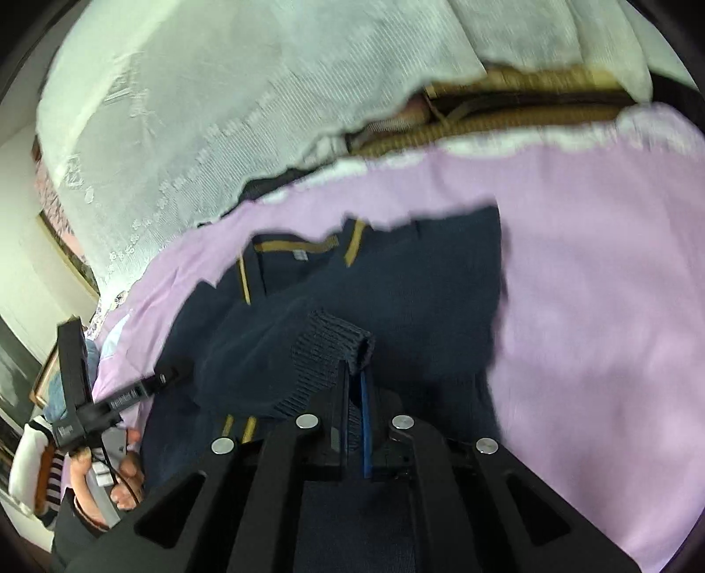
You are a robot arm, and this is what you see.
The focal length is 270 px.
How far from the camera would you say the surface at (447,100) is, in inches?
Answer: Around 14.3 inches
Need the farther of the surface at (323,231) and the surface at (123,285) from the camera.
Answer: The surface at (123,285)
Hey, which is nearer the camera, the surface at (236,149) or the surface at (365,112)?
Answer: The surface at (365,112)
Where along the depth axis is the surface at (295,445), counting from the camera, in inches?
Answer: Around 2.6 inches
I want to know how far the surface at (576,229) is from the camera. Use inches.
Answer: Around 6.3 inches
